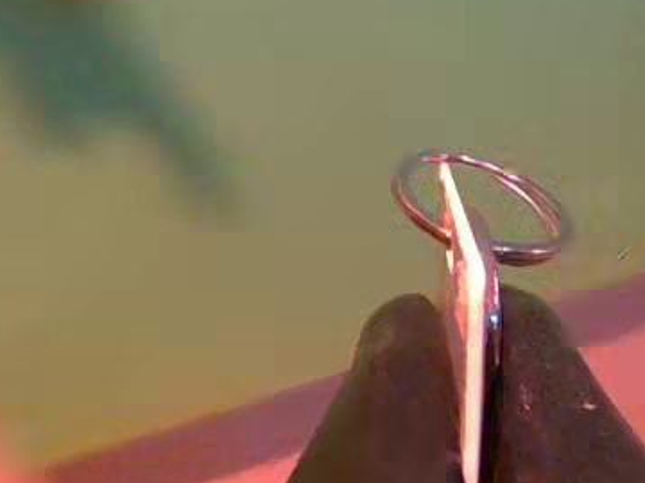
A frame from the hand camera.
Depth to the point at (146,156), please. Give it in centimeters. 23.6 cm
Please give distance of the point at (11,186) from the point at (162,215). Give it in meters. 0.045 m
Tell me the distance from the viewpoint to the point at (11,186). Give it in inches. 9.2 in
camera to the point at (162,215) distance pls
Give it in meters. 0.248 m
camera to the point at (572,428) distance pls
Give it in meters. 0.065 m
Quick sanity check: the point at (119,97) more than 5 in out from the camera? yes
